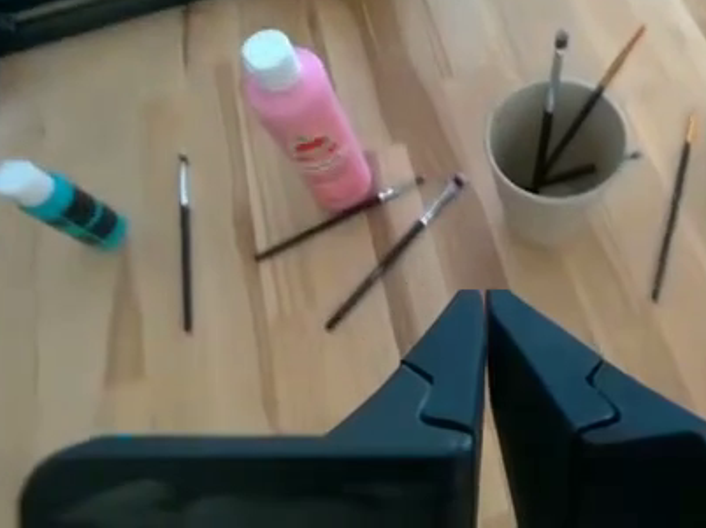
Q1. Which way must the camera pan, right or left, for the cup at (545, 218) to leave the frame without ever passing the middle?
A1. left

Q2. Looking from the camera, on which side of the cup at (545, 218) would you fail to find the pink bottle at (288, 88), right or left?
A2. right

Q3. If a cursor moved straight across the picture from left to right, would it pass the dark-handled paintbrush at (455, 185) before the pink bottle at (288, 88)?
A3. no

